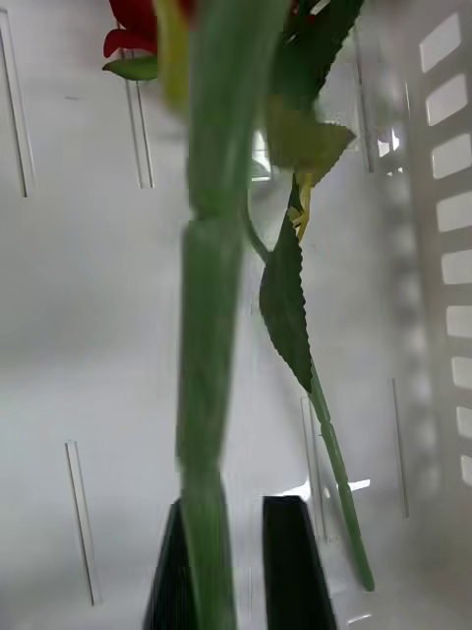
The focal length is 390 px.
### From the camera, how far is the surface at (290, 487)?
18.5cm

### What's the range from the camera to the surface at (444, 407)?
19.6cm

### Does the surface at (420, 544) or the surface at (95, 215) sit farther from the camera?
the surface at (420, 544)

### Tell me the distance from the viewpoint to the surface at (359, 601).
19.0cm

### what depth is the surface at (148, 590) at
17.1cm

